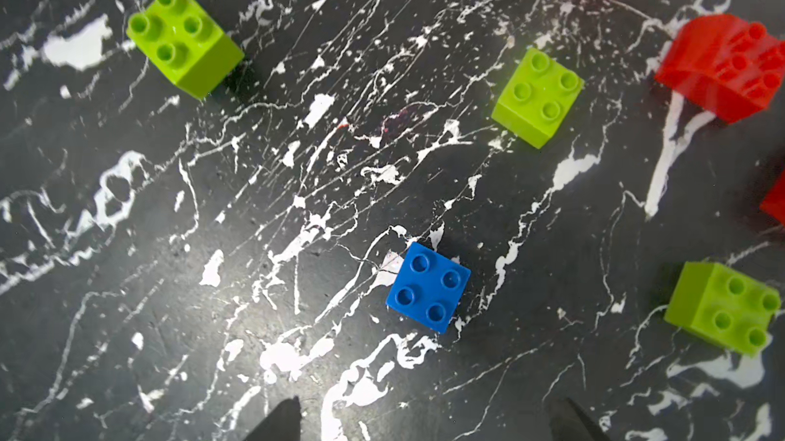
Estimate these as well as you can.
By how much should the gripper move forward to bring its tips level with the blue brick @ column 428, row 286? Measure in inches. 2.6 in
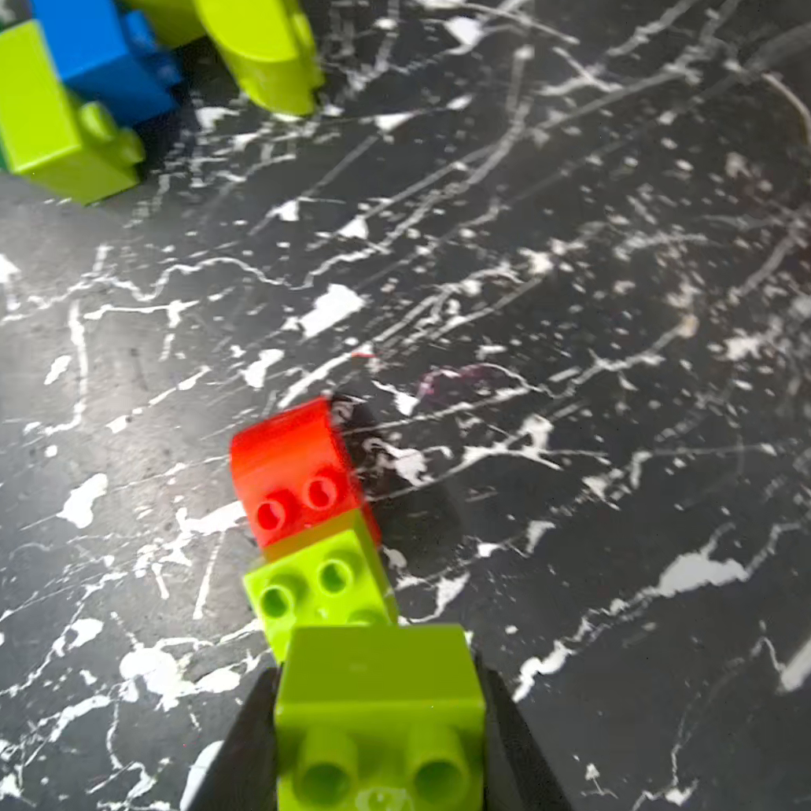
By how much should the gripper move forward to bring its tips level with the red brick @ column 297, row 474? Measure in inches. 2.5 in
